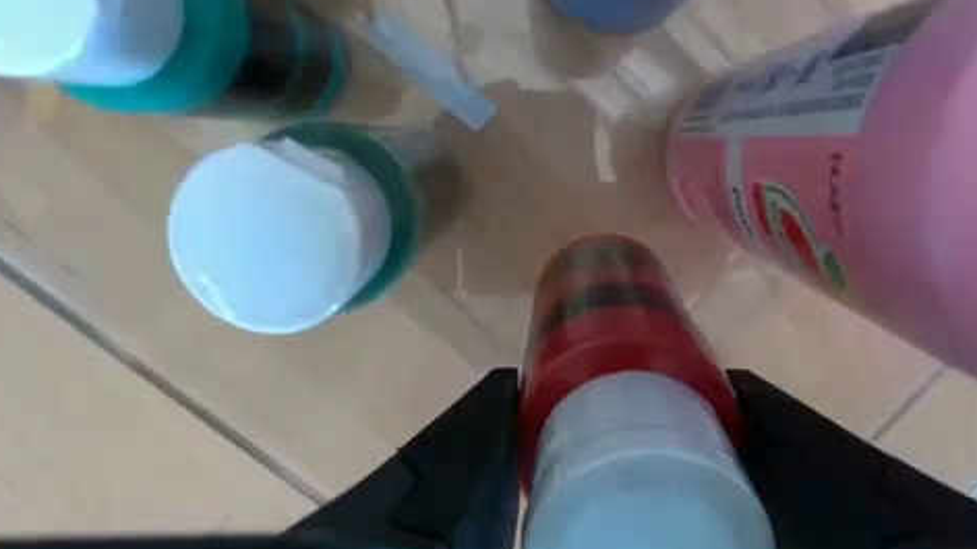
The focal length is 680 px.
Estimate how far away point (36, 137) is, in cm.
18.7
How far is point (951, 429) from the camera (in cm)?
21.7
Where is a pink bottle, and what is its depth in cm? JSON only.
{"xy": [965, 156], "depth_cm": 6.0}
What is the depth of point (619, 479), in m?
0.066
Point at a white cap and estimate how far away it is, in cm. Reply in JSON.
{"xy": [280, 220], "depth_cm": 9.2}
